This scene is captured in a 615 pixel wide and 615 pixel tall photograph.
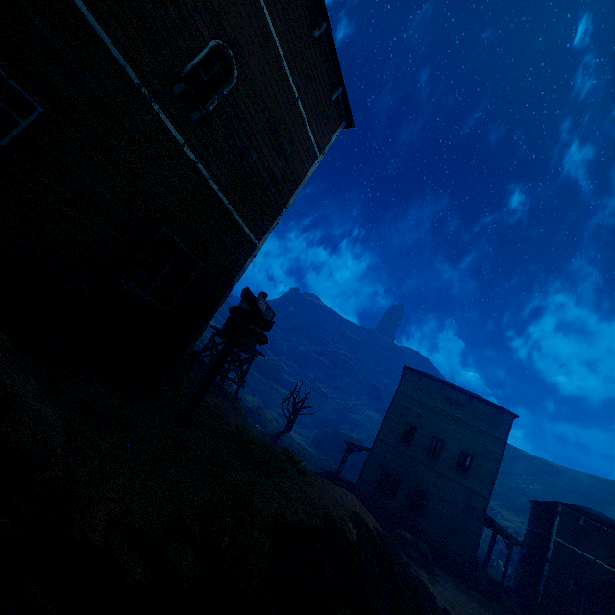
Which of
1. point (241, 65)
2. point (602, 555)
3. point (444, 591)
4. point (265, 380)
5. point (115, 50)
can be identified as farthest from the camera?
point (265, 380)

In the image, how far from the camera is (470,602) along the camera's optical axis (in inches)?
619

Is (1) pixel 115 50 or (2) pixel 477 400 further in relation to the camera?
(2) pixel 477 400

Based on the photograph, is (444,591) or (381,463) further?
(381,463)

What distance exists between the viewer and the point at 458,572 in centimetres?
1933

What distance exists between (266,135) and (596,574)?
97.9ft

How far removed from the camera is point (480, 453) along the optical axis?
21719 mm

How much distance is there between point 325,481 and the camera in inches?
372

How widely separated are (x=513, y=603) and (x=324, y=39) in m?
33.1

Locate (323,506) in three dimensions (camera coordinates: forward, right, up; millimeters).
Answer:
(6473, 334, -4197)

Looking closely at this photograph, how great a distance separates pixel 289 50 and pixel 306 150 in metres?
2.54

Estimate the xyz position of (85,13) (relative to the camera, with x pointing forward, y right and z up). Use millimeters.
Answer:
(4902, -3547, 4680)

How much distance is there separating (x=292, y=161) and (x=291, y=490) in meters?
8.92

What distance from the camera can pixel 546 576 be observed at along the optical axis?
1934 cm

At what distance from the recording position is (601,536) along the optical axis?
19344 mm

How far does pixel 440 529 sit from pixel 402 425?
22.0 feet

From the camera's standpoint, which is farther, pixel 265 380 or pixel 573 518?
pixel 265 380

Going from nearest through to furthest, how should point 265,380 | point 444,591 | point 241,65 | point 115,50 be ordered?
point 115,50 < point 241,65 < point 444,591 < point 265,380

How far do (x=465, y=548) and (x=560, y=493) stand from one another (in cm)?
5557

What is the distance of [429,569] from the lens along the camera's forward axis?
55.4ft

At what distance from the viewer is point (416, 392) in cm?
2434

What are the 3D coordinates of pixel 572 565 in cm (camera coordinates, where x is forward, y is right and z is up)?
(1919, 1652, -1610)

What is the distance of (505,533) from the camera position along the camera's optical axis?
19453 mm
